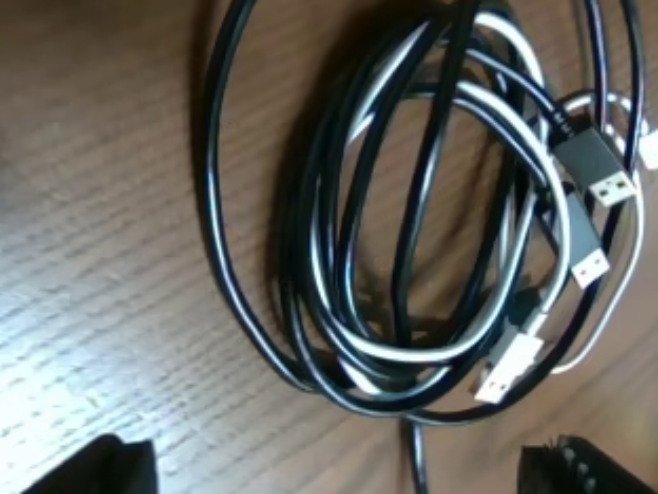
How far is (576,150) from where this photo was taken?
0.21 m

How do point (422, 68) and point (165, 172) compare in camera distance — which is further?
point (422, 68)

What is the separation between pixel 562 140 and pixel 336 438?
114 millimetres

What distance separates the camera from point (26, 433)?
14.6 centimetres

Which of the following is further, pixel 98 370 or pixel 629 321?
pixel 629 321

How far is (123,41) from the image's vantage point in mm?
135

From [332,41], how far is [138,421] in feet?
0.33

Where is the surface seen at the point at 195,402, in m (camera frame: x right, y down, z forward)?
(-0.033, 0.038, 0.170)

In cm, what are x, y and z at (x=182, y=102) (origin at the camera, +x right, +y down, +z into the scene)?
(-3.1, -3.1, 14.6)

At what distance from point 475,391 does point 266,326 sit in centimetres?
8.5

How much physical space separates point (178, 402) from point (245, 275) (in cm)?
3.4

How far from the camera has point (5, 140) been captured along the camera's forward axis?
0.418 ft

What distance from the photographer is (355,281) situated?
0.19 metres

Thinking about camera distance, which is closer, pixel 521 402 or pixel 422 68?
pixel 422 68

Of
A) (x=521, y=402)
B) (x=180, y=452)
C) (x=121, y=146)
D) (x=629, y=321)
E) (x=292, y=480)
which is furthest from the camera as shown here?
(x=629, y=321)

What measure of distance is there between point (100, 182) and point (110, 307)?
0.03 m

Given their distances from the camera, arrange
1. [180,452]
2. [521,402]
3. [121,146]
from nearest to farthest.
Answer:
1. [121,146]
2. [180,452]
3. [521,402]

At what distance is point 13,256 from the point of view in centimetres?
13.4

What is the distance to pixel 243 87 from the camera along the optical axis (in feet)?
0.51

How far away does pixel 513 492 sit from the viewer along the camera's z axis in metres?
0.28

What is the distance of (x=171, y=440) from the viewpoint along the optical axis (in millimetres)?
169

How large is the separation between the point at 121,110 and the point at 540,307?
0.474 ft

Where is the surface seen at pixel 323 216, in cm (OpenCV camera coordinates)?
(-0.1, -0.8, 16.8)
